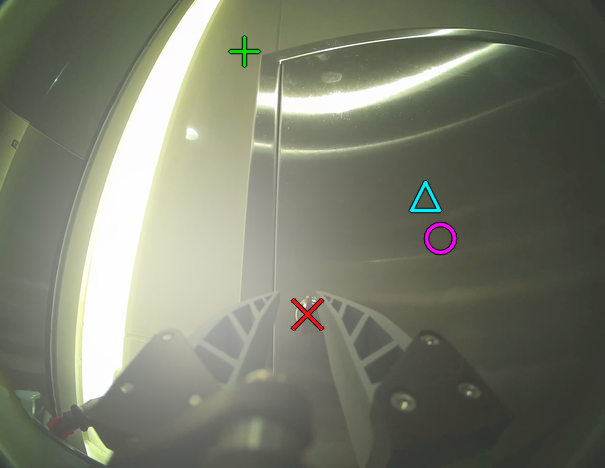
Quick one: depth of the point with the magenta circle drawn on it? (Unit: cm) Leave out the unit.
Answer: 14.3
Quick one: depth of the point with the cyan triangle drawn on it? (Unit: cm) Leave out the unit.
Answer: 15.5
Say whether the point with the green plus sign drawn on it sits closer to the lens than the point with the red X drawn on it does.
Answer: No
